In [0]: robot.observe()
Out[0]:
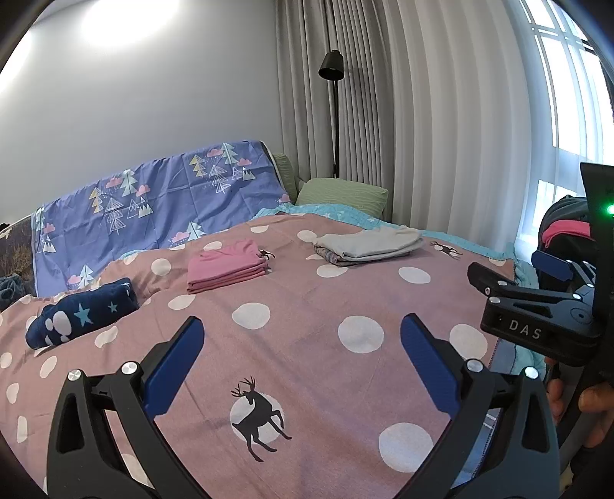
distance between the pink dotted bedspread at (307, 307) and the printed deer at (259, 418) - 22 centimeters
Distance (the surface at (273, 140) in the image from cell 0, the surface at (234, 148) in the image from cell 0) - 43 centimeters
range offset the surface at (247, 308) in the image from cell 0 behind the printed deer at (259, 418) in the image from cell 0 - 19 centimeters
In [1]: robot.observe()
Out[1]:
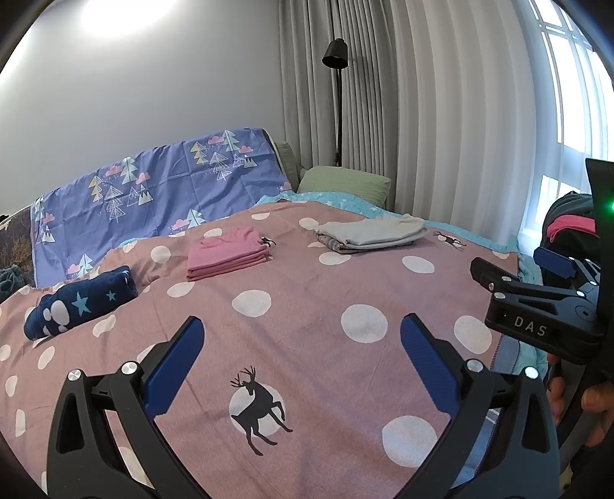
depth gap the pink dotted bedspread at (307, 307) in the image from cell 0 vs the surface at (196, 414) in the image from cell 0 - 18 centimeters
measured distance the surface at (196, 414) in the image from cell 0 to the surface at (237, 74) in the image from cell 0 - 178 centimeters
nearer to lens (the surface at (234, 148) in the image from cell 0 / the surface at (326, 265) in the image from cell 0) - the surface at (326, 265) in the image from cell 0
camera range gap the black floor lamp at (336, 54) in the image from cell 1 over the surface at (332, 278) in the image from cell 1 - 36 centimeters
